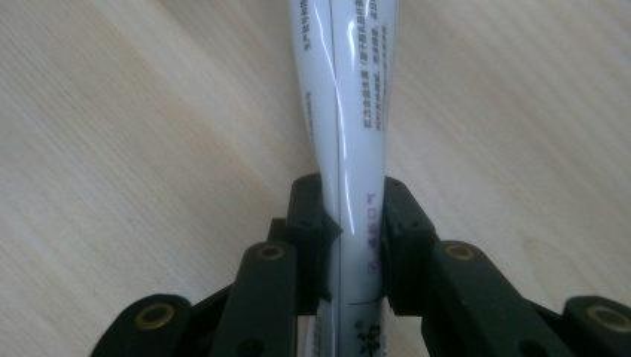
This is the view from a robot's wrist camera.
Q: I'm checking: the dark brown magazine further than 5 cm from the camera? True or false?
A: The camera can't see the dark brown magazine from here.
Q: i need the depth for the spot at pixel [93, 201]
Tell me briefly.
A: From the lens, the spot at pixel [93, 201] is about 13.0 cm away.
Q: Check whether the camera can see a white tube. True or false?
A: true
